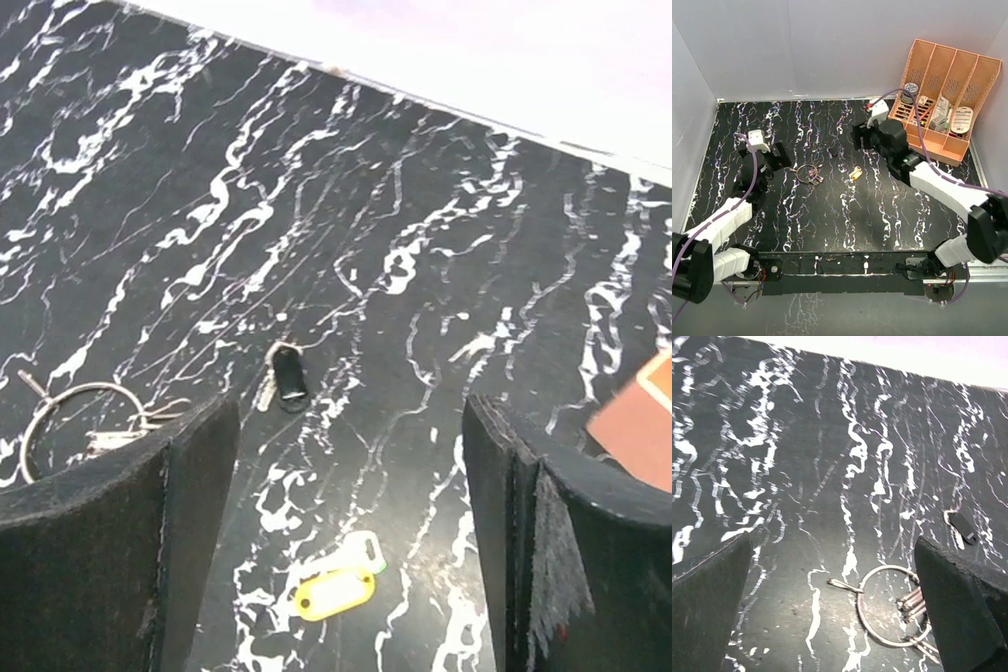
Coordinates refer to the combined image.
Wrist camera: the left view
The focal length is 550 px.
3D dist the brass-yellow tagged key @ <335, 585> to the small dark key @ <286, 376> (metres): 0.143
real distance the spot at <169, 385> to the spot at <269, 630> (metres): 0.176
depth reading for the small dark key @ <286, 376> (metres): 0.395
depth at the brass-yellow tagged key @ <335, 585> (metres): 0.328
the spot at <573, 406>-the spot at <515, 249> closer to camera: spot at <573, 406>
the spot at <169, 385> farther than the spot at <269, 630> by (metres): 0.076
the spot at <452, 141> z-depth (metres): 0.488
